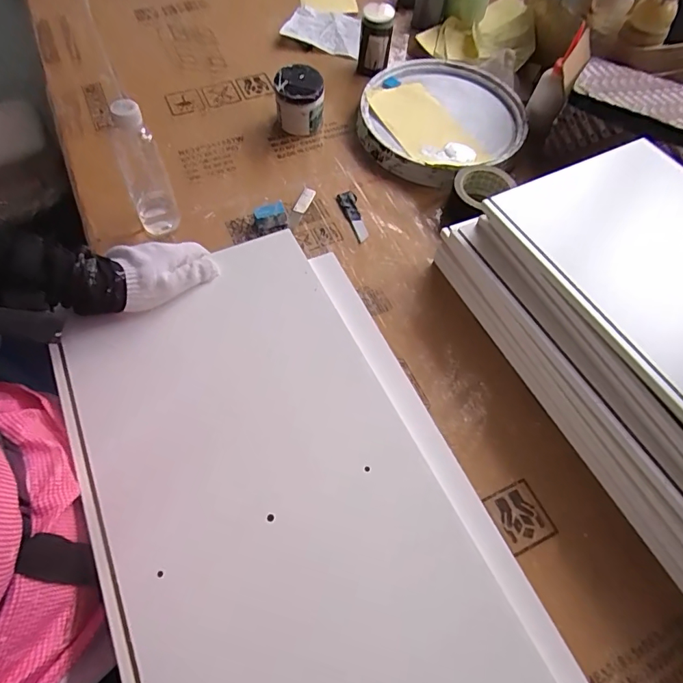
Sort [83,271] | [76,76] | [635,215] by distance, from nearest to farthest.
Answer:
[83,271], [635,215], [76,76]

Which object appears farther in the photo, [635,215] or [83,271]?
[635,215]

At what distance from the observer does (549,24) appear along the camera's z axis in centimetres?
77.7

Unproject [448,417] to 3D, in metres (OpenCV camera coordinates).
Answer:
(0.130, 0.092, 0.543)

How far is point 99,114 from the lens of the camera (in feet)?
2.45

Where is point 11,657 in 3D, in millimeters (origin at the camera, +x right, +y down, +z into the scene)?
(-229, 219, 310)

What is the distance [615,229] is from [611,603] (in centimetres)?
46.7

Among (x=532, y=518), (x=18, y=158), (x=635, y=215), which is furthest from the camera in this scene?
(x=18, y=158)

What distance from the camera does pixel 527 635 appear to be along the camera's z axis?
36.8 cm

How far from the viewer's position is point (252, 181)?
2.380 feet

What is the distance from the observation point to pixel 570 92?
2.083ft

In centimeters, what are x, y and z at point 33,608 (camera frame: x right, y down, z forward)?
(-22.3, 19.4, 32.5)

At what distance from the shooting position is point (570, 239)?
0.66 metres

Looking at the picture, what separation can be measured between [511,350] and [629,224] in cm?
24.4

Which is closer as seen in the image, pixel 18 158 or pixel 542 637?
pixel 542 637

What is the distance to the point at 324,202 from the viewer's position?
2.316 ft

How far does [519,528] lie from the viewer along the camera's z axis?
1.598 feet

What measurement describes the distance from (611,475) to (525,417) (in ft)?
0.35

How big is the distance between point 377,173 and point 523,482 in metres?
0.51

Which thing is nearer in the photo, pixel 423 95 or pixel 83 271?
pixel 83 271

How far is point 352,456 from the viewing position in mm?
474

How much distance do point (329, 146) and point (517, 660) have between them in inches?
28.62

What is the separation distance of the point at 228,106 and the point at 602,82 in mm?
602
